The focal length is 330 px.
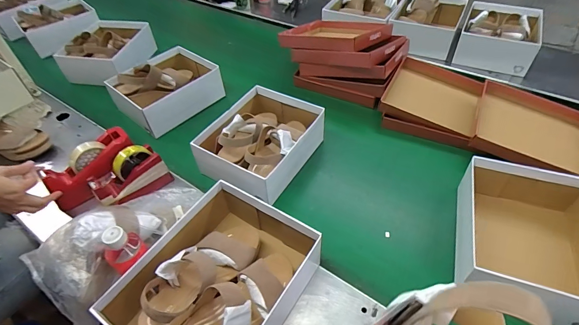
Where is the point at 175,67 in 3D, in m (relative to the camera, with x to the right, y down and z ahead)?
(-0.378, -0.316, 1.096)

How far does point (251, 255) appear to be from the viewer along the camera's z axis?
610 millimetres

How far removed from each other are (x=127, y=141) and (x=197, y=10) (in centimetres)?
108.7

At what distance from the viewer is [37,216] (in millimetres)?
822

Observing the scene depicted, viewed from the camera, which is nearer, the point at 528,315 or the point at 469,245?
the point at 528,315

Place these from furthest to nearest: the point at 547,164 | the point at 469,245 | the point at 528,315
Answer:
the point at 547,164, the point at 469,245, the point at 528,315

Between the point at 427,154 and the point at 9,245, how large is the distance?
3.619ft

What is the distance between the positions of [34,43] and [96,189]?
0.88 m

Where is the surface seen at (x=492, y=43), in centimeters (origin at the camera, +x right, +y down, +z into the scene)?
(63.4, -37.0, 103.0)

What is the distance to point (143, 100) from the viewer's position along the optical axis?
100.9 centimetres

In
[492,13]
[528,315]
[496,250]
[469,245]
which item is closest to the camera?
[528,315]

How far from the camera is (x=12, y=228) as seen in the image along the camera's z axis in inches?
37.74

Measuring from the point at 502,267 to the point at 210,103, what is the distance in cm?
86.2

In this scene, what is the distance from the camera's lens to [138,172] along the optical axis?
2.419 ft

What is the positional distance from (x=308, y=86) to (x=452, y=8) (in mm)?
691

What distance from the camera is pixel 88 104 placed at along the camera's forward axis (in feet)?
3.43

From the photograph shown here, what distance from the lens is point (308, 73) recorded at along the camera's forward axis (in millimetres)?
1001

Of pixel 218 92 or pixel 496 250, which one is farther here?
pixel 218 92

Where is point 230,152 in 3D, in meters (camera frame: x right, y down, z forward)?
(-0.136, -0.024, 0.757)

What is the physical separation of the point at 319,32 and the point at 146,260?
893mm

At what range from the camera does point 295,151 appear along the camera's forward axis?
747mm

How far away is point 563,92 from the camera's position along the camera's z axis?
1199 millimetres

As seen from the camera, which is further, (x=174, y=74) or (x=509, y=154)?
(x=174, y=74)
